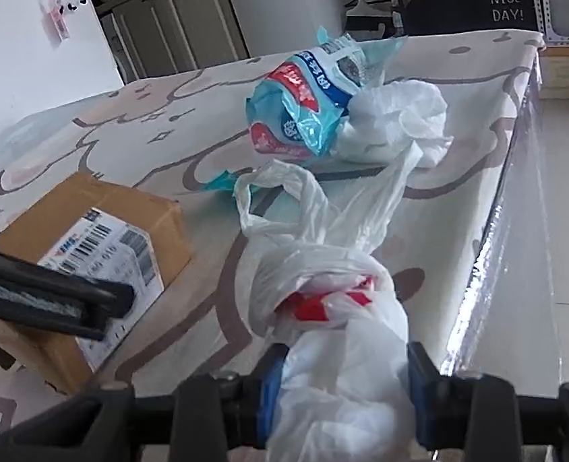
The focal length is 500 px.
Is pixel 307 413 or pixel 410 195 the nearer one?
pixel 307 413

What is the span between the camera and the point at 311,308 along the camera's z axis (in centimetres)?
13.8

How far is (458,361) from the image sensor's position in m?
0.210

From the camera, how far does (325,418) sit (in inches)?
4.15

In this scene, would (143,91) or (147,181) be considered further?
(143,91)

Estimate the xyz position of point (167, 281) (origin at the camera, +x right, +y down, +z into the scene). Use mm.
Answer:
(-75, 32, 313)

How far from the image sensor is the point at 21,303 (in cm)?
18.2

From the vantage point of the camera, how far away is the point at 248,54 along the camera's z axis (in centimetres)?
252.9

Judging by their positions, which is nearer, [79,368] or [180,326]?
[79,368]

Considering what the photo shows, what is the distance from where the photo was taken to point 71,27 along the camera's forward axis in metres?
1.300

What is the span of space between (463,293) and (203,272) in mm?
165

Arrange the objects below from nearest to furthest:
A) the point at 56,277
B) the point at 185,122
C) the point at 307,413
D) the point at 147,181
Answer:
the point at 307,413 → the point at 56,277 → the point at 147,181 → the point at 185,122

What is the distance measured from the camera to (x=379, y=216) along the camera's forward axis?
7.45 inches

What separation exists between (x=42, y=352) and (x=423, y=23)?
86.62 inches

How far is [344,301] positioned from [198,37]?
2753 mm

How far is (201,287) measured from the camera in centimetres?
30.6

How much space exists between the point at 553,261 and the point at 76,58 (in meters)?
1.467

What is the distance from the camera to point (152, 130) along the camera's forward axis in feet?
2.055

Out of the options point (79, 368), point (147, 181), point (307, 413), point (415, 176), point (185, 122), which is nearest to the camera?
point (307, 413)

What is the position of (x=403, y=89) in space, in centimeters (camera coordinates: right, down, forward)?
(8.8, -10.8, 36.2)

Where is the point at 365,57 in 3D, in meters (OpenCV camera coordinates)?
(0.076, -0.171, 0.469)

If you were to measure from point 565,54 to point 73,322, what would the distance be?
81.58 inches
